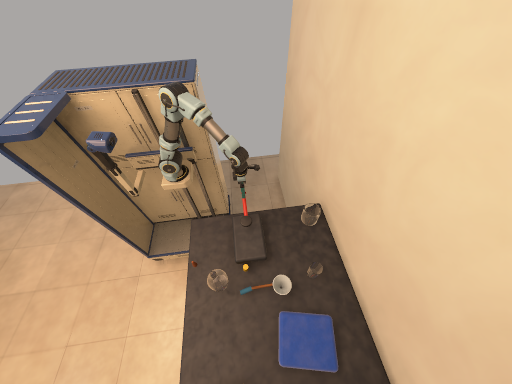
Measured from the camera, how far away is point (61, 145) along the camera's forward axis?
3.397ft

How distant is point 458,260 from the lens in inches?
16.91

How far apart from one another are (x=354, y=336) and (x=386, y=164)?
2.276ft

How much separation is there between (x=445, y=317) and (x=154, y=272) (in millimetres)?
2002

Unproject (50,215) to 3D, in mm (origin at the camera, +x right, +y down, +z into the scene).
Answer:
(-2330, 266, 2244)

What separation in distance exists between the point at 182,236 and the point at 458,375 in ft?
6.008

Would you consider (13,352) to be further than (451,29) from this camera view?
Yes

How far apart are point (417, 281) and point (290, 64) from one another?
1.487 metres

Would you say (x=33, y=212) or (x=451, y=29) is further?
(x=33, y=212)

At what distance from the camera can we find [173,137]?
3.176 ft

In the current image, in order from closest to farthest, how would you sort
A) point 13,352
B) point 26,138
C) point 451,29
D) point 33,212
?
point 451,29
point 26,138
point 13,352
point 33,212

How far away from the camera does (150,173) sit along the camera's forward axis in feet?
4.622

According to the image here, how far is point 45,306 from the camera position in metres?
1.694

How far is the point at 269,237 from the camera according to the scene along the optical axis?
1.061 meters

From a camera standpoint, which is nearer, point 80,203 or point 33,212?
point 80,203

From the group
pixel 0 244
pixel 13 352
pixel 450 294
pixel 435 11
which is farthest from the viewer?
pixel 0 244

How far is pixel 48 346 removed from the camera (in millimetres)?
1528

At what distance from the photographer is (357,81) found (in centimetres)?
69.9

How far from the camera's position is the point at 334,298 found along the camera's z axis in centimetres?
88.1

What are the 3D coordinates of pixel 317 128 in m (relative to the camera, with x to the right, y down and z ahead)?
(0.341, -0.352, 1.096)

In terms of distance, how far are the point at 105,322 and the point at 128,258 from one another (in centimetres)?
52.0

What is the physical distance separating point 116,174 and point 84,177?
338 millimetres

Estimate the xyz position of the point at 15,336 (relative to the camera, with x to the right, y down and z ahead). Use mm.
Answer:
(-1911, 1148, 1573)
